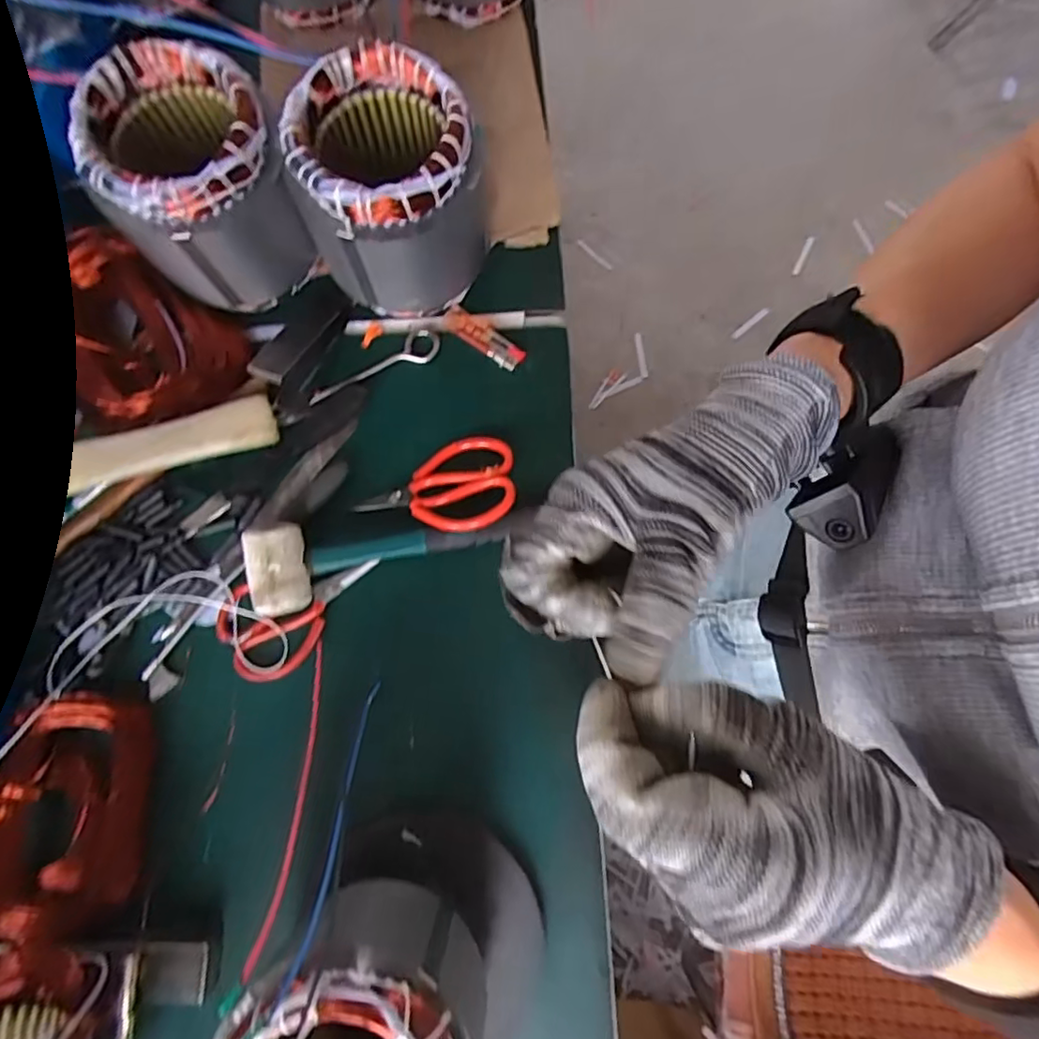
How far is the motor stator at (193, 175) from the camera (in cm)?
51.8
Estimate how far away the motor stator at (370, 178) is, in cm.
51.5
